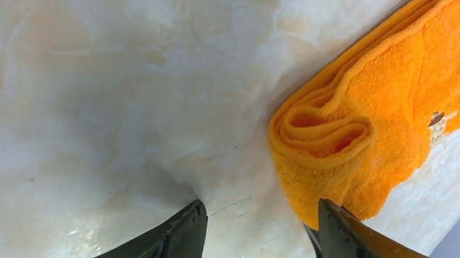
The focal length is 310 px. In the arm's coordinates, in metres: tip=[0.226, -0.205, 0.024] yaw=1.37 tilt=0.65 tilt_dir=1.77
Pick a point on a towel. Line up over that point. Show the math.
Towel: at (421, 77)
Where the gripper would land: (240, 187)
Offset right in the image ≈ 0.112 m
Offset up in the image ≈ 0.041 m
Image right, in the arm's axes = (cos(yaw), sin(yaw)) = (cos(1.37), sin(1.37)) = (0.199, 0.980)
Image up, in the arm's axes = (-sin(yaw), cos(yaw)) = (-0.980, 0.199)
Move = offset right * image right + offset up * image up = 0.112 * (0.199, 0.980) + 0.041 * (-0.980, 0.199) = (-0.018, 0.118) m
Target = tip + move = (0.226, -0.205) + (-0.018, 0.118) = (0.208, -0.087) m
Distance to move = sqrt((-0.018)^2 + 0.118^2) = 0.119 m
Already lined up (within 0.02 m)? 0.119 >= 0.02, so no
